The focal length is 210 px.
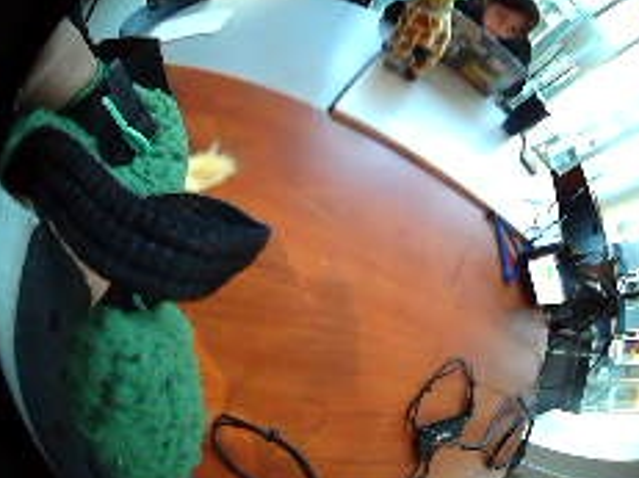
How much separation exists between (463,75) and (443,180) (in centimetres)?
52.2

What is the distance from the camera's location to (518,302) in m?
0.304

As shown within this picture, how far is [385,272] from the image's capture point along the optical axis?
0.275 meters

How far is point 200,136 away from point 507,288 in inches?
24.33

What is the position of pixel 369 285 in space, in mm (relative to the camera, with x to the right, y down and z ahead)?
(65, 62, 265)

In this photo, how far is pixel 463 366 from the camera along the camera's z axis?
25.1cm

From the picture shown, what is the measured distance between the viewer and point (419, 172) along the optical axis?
13.42 inches

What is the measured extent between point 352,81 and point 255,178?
0.319m

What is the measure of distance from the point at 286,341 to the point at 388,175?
0.288 metres

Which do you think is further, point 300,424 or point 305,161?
point 305,161

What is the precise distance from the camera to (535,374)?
0.260m

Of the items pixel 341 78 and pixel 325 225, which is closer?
pixel 325 225

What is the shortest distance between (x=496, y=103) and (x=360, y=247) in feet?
2.621

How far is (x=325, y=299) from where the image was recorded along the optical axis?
251 millimetres

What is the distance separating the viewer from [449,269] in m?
0.294

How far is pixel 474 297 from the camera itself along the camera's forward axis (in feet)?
0.947

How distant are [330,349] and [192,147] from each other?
33.8 centimetres

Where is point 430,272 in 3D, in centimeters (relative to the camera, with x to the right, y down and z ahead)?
(16.8, 5.0, 28.7)

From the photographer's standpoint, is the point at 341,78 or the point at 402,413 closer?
the point at 402,413

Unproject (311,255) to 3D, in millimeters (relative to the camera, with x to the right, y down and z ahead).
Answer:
(-11, 21, 264)

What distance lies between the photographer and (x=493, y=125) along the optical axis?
0.437 meters
